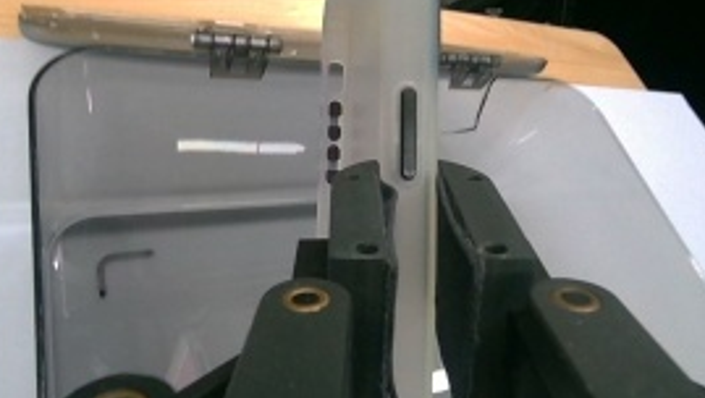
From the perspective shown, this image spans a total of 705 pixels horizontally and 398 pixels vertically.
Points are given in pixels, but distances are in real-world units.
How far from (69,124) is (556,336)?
169mm

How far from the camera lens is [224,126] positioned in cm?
22.9

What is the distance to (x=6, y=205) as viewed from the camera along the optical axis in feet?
0.753

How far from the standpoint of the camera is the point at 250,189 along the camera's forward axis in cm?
27.8

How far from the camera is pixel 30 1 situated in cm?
31.1

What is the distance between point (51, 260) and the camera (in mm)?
225

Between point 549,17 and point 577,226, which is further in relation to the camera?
point 549,17

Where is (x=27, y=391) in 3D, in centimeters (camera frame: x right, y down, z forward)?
(-11.3, 6.7, 19.9)

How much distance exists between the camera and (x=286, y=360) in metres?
0.061

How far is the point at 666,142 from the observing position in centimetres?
46.7

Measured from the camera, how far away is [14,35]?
0.971 feet

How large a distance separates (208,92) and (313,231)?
99mm

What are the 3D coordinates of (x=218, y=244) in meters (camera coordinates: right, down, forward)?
(-0.060, 0.021, 0.257)

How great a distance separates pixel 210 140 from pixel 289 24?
17.5 cm

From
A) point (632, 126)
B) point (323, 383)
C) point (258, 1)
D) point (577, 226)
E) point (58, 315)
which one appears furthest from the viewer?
point (632, 126)

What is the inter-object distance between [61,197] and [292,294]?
202 mm

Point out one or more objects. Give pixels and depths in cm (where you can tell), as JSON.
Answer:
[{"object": "smartphone", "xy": [381, 61]}, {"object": "small hex key", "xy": [103, 265], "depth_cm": 23.2}]

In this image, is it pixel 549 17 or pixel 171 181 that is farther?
pixel 549 17
